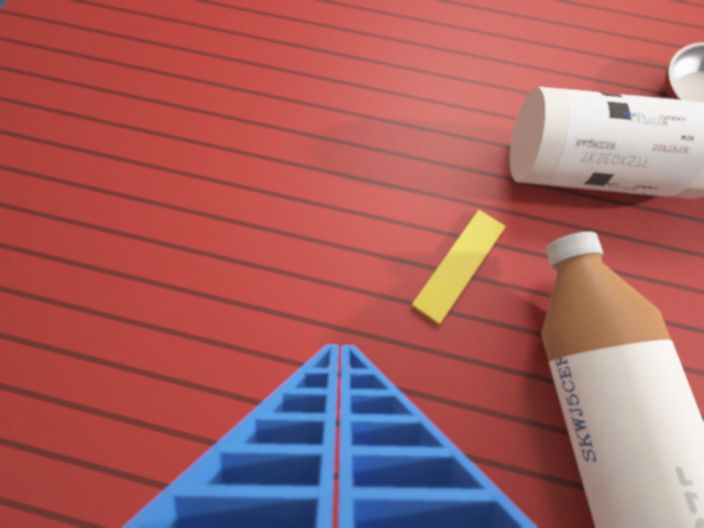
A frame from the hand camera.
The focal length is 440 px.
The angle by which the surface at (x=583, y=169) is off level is 73 degrees.
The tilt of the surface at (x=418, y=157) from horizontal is 0 degrees.
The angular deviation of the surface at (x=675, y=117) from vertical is 90 degrees.
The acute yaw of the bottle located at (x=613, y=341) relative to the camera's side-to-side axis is 83 degrees.
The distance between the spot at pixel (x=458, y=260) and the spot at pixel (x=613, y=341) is 106 mm.
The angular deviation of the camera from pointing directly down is 21 degrees.
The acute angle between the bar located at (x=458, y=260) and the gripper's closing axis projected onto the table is 55 degrees.
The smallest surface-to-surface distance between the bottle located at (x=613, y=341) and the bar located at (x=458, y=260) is 34 mm.
